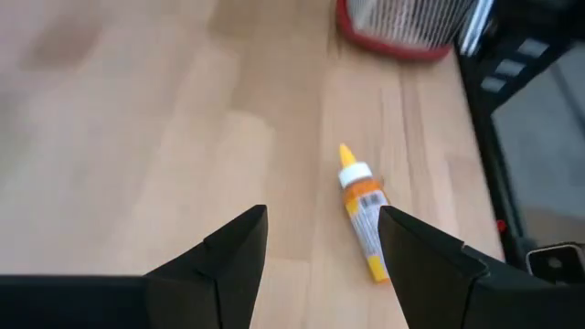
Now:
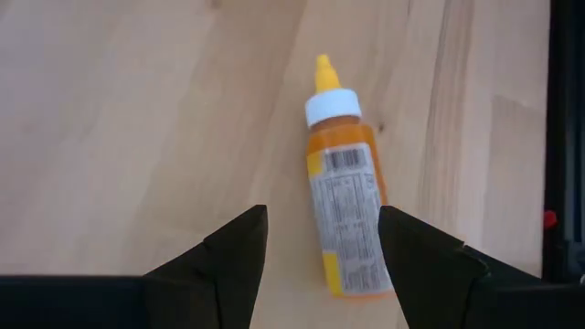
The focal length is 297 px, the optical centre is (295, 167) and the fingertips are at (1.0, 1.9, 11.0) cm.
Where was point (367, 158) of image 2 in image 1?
[383, 198]
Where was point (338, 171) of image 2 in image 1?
[367, 207]
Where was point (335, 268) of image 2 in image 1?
[378, 263]
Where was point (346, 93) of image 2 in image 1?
[361, 164]
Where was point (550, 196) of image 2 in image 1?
[497, 211]
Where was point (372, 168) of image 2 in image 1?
[386, 203]
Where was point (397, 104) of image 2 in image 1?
[388, 167]
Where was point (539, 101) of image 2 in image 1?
[473, 152]
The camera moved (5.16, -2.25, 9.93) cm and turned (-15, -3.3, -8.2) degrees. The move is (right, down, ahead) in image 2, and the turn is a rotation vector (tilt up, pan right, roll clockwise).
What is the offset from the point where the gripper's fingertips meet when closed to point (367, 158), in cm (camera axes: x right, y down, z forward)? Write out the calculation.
In image 1: (383, 198)
Lens distortion: small
With the camera's turn undone = (383, 198) rotated by (15, 3.3, 8.2) degrees = (402, 134)
Disparity in x = 402 − 367 = 35 px
Pixels from centre = 402 − 295 = 107 px
Depth = (focal length × move right − pixels from centre × move ahead) / disparity = (297 × 5.16 − 107 × 9.93) / 35 = (1532.52 − 1062.51) / 35 = 470.01 / 35 = 13.4 cm
Right of the camera = (x − centre x) × depth / focal length = (367 − 295) × 13.4 / 297 = 3.2 cm
Down from the camera = (y − centre y) × depth / focal length = (158 − 167) × 13.4 / 297 = -0.4 cm
From the fingertips = (right, down, depth) − fingertips = (3.2, -0.4, 13.4) − (1.0, 1.9, 11.0) = (2.2, -2.3, 2.4) cm
Between the fingers? no
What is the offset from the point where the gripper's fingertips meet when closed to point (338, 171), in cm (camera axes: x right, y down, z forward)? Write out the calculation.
In image 1: (367, 207)
Lens distortion: small
With the camera's turn undone = (367, 207) rotated by (15, 3.3, 8.2) degrees = (384, 140)
Disparity in x = 384 − 338 = 46 px
Pixels from centre = 384 − 295 = 89 px
Depth = (focal length × move right − pixels from centre × move ahead) / disparity = (297 × 5.16 − 89 × 9.93) / 46 = (1532.52 − 883.77) / 46 = 648.75 / 46 = 14.1 cm
Right of the camera = (x − centre x) × depth / focal length = (338 − 295) × 14.1 / 297 = 2.0 cm
Down from the camera = (y − centre y) × depth / focal length = (171 − 167) × 14.1 / 297 = 0.2 cm
From the fingertips = (right, down, depth) − fingertips = (2.0, 0.2, 14.1) − (1.0, 1.9, 11.0) = (1.0, -1.7, 3.1) cm
Between the fingers? no
